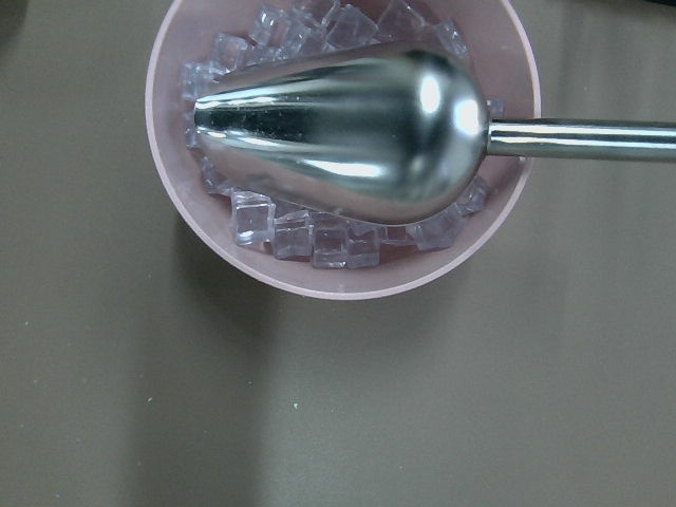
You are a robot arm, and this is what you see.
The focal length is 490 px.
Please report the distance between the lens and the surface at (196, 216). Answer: Approximately 9.8 inches.
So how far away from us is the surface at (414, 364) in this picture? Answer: Approximately 13.5 inches.
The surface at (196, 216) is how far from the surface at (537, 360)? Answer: Approximately 9.9 inches.
